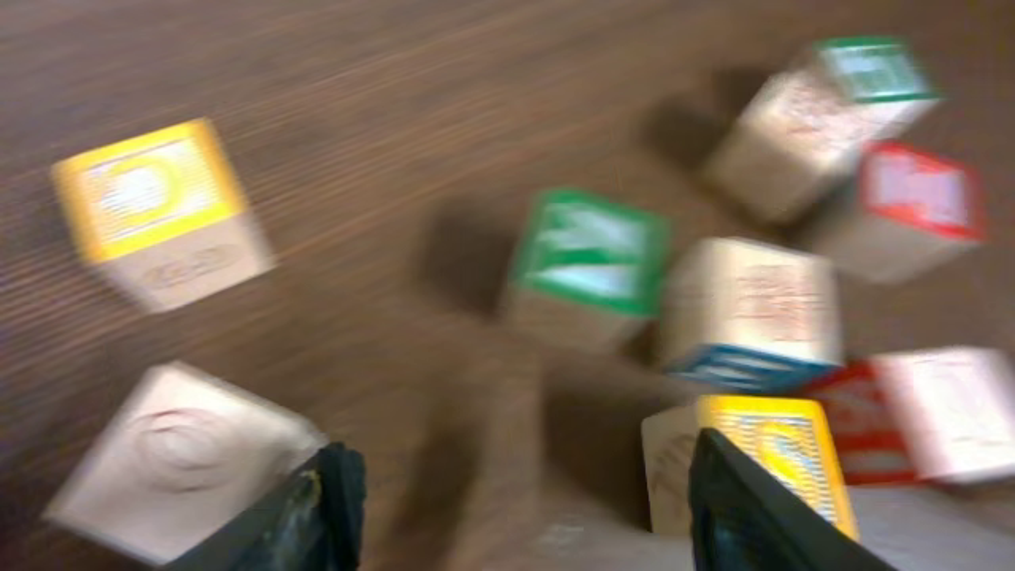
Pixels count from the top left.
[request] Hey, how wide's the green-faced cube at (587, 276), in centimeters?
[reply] 3.5 cm
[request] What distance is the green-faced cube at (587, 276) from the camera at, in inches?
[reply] 4.9 in
